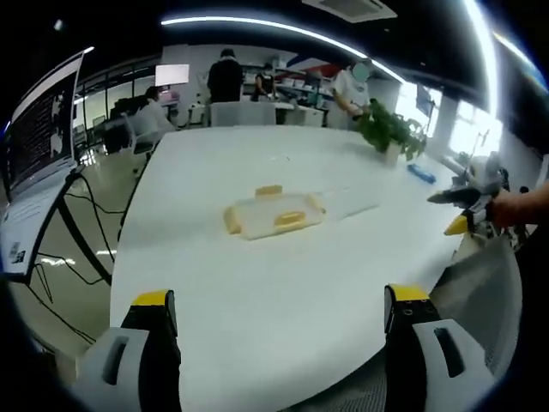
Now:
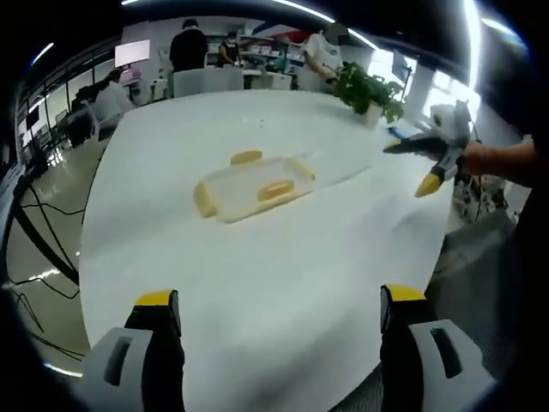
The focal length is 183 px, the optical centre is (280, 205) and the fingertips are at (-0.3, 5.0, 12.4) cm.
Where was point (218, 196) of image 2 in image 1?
[243, 218]
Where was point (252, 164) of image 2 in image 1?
[273, 196]
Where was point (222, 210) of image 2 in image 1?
[245, 229]
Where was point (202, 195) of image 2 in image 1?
[230, 216]
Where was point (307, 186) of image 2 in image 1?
[317, 218]
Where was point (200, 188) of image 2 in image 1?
[229, 211]
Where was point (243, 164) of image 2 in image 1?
[265, 195]
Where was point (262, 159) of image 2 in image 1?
[282, 193]
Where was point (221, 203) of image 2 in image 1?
[245, 224]
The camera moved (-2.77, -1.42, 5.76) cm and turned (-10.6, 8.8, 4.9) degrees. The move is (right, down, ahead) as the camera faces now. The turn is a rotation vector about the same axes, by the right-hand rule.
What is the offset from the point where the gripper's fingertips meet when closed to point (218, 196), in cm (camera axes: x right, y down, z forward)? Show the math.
Match in image 1: (243, 218)
Lens distortion: small
With the camera's turn undone = (243, 218) rotated by (10.6, -8.8, -4.9) degrees = (212, 188)
Shift in y = 188 − 196 = -8 px, too small to triangulate
Estimated depth ≈ 26.3 cm
Right of the camera ≈ -9.2 cm
Down from the camera ≈ -1.4 cm
Offset = (right, down, depth) − fingertips = (-9.2, -1.4, 26.3) − (-0.3, 5.0, 12.4) = (-8.9, -6.4, 13.9) cm
Would the fingertips close on that exact spot? no
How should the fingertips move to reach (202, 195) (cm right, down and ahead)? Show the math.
Match in image 1: (230, 216)
Lens distortion: small
With the camera's turn undone = (230, 216) rotated by (10.6, -8.8, -4.9) degrees = (198, 187)
Shift in y = 187 − 195 = -8 px, too small to triangulate
Estimated depth ≈ 25.1 cm
Right of the camera ≈ -11.3 cm
Down from the camera ≈ -1.5 cm
Offset = (right, down, depth) − fingertips = (-11.3, -1.5, 25.1) − (-0.3, 5.0, 12.4) = (-11.0, -6.5, 12.7) cm
Would the fingertips close on that exact spot? no
